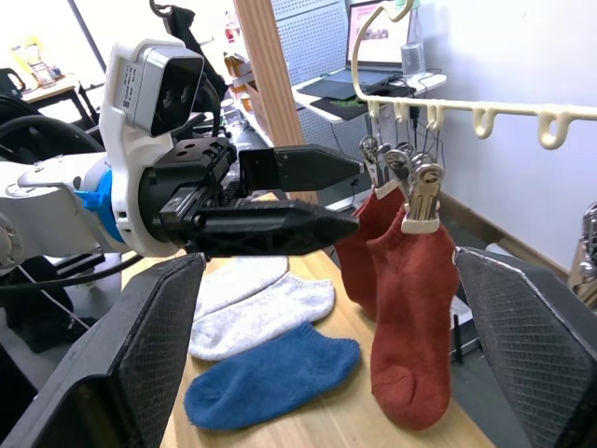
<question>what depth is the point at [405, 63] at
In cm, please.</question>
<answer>122.5 centimeters</answer>
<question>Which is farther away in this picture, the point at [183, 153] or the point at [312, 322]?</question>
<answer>the point at [312, 322]</answer>
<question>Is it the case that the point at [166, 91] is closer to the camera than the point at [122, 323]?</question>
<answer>no</answer>
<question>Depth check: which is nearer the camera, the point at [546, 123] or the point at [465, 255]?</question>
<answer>the point at [465, 255]</answer>
